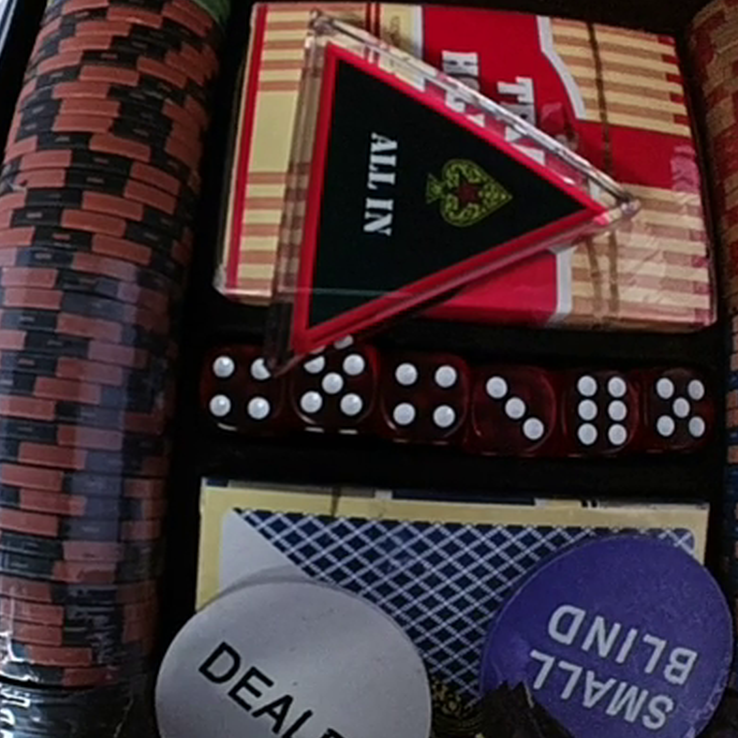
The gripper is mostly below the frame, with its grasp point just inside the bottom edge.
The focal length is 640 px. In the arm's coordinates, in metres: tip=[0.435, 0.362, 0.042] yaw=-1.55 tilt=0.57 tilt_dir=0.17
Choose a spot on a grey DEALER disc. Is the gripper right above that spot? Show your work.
Grey DEALER disc: pixel (293, 705)
Spot straight below the gripper: (321, 725)
Error right in the image ≈ -0.004 m
Error up in the image ≈ 0.004 m
Image right, in the arm's axes = (cos(yaw), sin(yaw)) = (cos(-1.55), sin(-1.55)) = (0.021, -1.000)
Image up, in the arm's axes = (-sin(yaw), cos(yaw)) = (1.000, 0.021)
Move = error right × image right + error up × image up = -0.004 × (0.021, -1.000) + 0.004 × (1.000, 0.021) = (0.004, 0.004) m
New position = tip + move = (0.435, 0.362) + (0.004, 0.004) = (0.439, 0.366) m
Distance to move = √(0.004² + 0.004²) = 0.006 m
Lined up (within 0.02 m)? 0.006 < 0.02, so yes
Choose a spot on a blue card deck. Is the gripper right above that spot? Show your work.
Blue card deck: pixel (441, 536)
Spot straight below the gripper: (321, 725)
Error right in the image ≈ 0.020 m
Error up in the image ≈ 0.031 m
Image right, in the arm's axes = (cos(yaw), sin(yaw)) = (cos(-1.55), sin(-1.55)) = (0.021, -1.000)
Image up, in the arm's axes = (-sin(yaw), cos(yaw)) = (1.000, 0.021)
Move = error right × image right + error up × image up = 0.020 × (0.021, -1.000) + 0.031 × (1.000, 0.021) = (0.031, -0.019) m
New position = tip + move = (0.435, 0.362) + (0.031, -0.019) = (0.466, 0.343) m
Distance to move = √(0.031² + (-0.019)²) = 0.036 m
Lined up (within 0.02 m)? 0.036 ≥ 0.02, so no
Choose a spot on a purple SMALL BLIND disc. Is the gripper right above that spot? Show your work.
Purple SMALL BLIND disc: pixel (611, 649)
Spot straight below the gripper: (321, 725)
Error right in the image ≈ 0.048 m
Error up in the image ≈ 0.011 m
Image right, in the arm's axes = (cos(yaw), sin(yaw)) = (cos(-1.55), sin(-1.55)) = (0.021, -1.000)
Image up, in the arm's axes = (-sin(yaw), cos(yaw)) = (1.000, 0.021)
Move = error right × image right + error up × image up = 0.048 × (0.021, -1.000) + 0.011 × (1.000, 0.021) = (0.012, -0.048) m
New position = tip + move = (0.435, 0.362) + (0.012, -0.048) = (0.447, 0.314) m
Distance to move = √(0.012² + (-0.048)²) = 0.049 m
Lined up (within 0.02 m)? 0.049 ≥ 0.02, so no
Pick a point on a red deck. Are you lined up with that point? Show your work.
Red deck: pixel (647, 236)
Spot straight below the gripper: (321, 725)
Error right in the image ≈ 0.062 m
Error up in the image ≈ 0.082 m
Image right, in the arm's axes = (cos(yaw), sin(yaw)) = (cos(-1.55), sin(-1.55)) = (0.021, -1.000)
Image up, in the arm's axes = (-sin(yaw), cos(yaw)) = (1.000, 0.021)
Move = error right × image right + error up × image up = 0.062 × (0.021, -1.000) + 0.082 × (1.000, 0.021) = (0.083, -0.060) m
New position = tip + move = (0.435, 0.362) + (0.083, -0.060) = (0.518, 0.302) m
Distance to move = √(0.083² + (-0.060)²) = 0.102 m
Lined up (within 0.02 m)? 0.102 ≥ 0.02, so no
